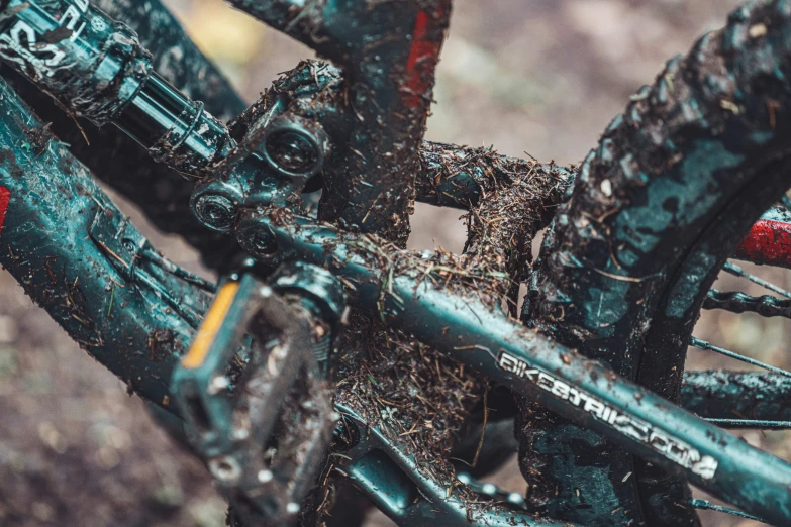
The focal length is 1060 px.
**Which sits further from the lens, the pivot bolt at pixel <296, 147> or the pedal at pixel <265, 391>?**
pivot bolt

**In this picture, how far from the camera is the spoke at pixel <722, 509>? (in cm) Leave out the unit.**
45.8

**Tell me how far into the scene the yellow marking on pedal at pixel <210, 326> sits, measured from the camera. (in cm) Leave out the unit.**
35.1

